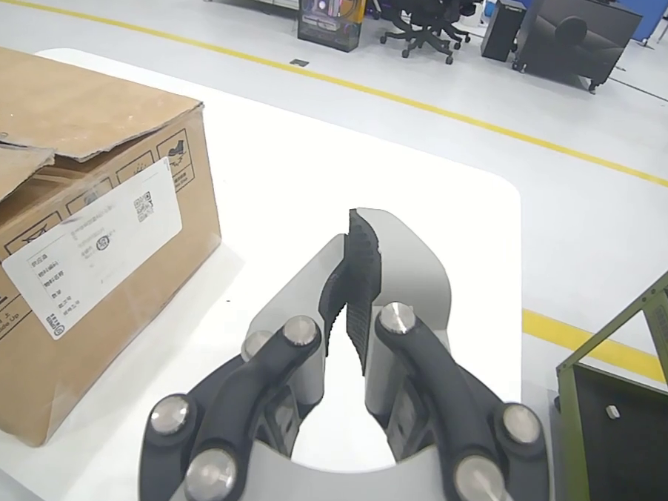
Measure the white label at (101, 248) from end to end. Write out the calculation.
Actual size ≈ 12.7 cm
Edge pixels: (27, 301), (176, 196)
Size in the image = √((176 - 27)² + (301 - 196)²) = 182 px
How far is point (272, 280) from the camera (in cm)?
38.1
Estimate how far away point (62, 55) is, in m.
0.574
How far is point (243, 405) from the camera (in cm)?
7.1
